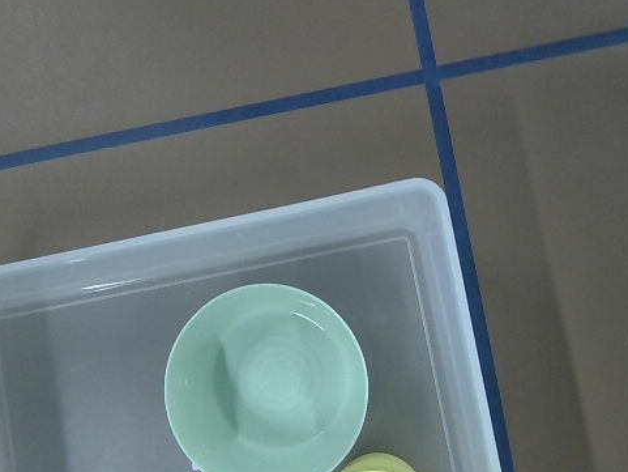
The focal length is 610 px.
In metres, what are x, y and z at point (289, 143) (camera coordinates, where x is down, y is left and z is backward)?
(-0.061, 0.016, -0.407)

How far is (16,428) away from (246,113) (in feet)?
0.853

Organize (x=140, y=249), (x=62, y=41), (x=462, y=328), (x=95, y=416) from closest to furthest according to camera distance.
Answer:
(x=462, y=328)
(x=140, y=249)
(x=95, y=416)
(x=62, y=41)

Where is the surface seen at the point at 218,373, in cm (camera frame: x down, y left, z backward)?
(8.8, 6.1, -39.0)

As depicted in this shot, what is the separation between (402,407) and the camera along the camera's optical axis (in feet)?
1.245

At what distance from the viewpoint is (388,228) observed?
1.267 feet

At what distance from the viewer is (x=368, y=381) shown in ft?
1.261

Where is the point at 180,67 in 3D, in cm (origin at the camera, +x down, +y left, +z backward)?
(-11.4, 9.0, -42.1)

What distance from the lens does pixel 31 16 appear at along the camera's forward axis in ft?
1.435

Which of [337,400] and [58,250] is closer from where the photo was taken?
[337,400]

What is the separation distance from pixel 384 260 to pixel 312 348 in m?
0.073

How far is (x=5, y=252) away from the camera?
0.422 metres

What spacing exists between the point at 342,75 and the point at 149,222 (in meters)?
0.162

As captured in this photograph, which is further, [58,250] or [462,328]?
[58,250]

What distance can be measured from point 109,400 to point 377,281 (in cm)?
19.3

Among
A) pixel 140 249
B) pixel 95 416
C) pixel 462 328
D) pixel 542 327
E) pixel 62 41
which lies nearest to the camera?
pixel 462 328

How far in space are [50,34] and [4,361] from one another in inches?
8.94

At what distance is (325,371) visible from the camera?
0.382m

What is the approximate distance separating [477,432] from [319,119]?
220 mm

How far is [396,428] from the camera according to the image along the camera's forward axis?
37.9cm

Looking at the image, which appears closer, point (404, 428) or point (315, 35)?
point (404, 428)

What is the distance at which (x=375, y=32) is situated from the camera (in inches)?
16.05

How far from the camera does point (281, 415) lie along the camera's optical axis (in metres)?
0.383
